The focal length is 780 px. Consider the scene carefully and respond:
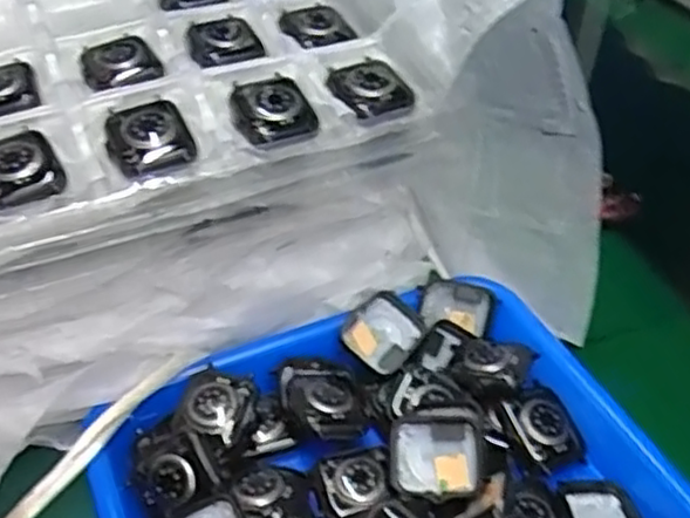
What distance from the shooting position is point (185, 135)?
36.1cm

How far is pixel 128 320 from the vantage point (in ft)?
1.24

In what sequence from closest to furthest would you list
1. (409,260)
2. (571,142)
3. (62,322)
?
1. (62,322)
2. (571,142)
3. (409,260)

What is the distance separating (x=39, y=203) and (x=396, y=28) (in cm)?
20.1

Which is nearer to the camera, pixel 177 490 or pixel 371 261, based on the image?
pixel 177 490

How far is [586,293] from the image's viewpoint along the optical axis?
0.43m

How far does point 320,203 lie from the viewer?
15.38 inches

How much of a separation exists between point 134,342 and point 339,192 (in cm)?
12.6

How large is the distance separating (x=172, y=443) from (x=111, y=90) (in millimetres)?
172

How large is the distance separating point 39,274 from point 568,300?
27.5 centimetres

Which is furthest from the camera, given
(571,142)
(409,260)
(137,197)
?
(409,260)

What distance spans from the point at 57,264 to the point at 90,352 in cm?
5.6

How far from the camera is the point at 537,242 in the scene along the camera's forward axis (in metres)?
0.45

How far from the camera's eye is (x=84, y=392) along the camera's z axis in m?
0.38

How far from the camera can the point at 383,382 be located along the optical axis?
1.374 ft

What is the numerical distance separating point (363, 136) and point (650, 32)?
63.6 cm

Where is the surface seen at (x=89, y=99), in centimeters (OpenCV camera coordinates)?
(-12.3, -7.7, 37.3)

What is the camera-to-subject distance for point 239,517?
0.35 meters

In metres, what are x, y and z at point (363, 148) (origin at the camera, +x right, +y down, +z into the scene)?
(0.009, -0.054, 0.379)

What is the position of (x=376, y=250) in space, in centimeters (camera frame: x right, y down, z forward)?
(1.8, -0.5, 44.2)

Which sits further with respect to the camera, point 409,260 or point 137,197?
point 409,260

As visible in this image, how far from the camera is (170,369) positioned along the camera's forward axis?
402 millimetres

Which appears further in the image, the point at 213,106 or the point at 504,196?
the point at 504,196
